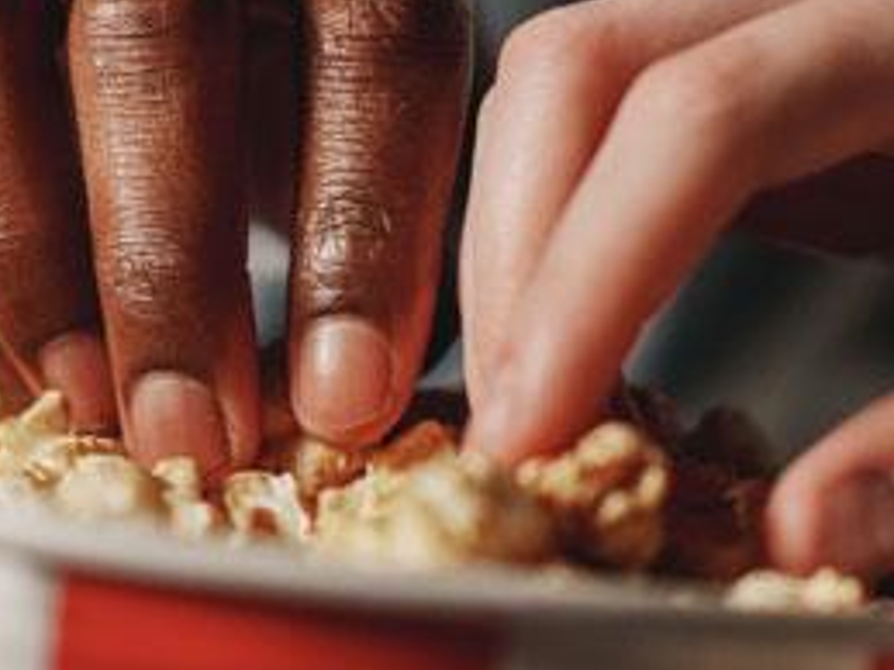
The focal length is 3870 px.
Input: From where this photo was taken, how far away is the bucket rim at (x=281, y=578)? Roughly is fine.
Output: 39 centimetres
Input: Report the point-to-point distance between the single popcorn kernel at (x=433, y=516) and the bucket rim at (x=281, y=578). Roughly is fine.
Output: 4 centimetres
Input: How far away does the single popcorn kernel at (x=433, y=516) sit from the point where this was shot? Roughly is fine.
Output: 42 centimetres
Input: Looking at this photo, what's the depth of the point at (x=326, y=340)? Roughly is fine.
Output: 46 centimetres
Input: In this picture, how far from the camera is the point at (x=571, y=543)? Roughly is fine.
Output: 44 centimetres
